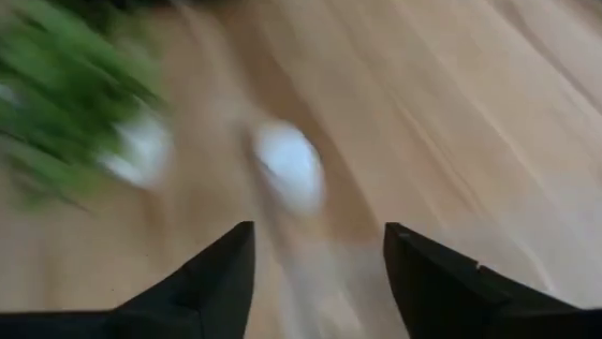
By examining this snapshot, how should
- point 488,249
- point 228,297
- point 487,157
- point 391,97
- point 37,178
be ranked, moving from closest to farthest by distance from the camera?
1. point 228,297
2. point 37,178
3. point 488,249
4. point 487,157
5. point 391,97

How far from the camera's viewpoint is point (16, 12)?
0.644 feet

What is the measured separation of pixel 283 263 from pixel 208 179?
0.354 ft

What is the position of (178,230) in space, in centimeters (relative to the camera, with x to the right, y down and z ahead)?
(-10.9, 5.4, 30.5)

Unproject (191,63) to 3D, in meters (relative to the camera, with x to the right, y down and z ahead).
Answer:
(-0.125, -0.120, 0.395)

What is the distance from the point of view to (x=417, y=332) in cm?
8.4

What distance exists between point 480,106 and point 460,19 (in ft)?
0.38

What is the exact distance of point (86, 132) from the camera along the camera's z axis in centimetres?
23.5

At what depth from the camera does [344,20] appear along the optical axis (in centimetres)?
39.7

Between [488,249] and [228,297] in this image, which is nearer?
[228,297]

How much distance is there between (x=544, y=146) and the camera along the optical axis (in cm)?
30.3

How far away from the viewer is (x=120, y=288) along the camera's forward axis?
0.942ft

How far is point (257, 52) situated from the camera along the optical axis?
39.1cm

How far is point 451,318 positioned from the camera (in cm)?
7.0

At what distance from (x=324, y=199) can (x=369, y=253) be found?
0.06m

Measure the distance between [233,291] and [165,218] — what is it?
258 millimetres

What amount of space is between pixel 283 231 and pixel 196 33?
0.27 meters

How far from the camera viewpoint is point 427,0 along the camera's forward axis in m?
0.40

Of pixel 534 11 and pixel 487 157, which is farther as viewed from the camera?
pixel 534 11

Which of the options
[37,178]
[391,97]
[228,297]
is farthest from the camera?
[391,97]

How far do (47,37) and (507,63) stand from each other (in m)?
0.38

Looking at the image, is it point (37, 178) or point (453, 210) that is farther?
point (453, 210)

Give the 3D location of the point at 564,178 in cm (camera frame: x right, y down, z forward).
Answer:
(21.6, 0.8, 28.8)
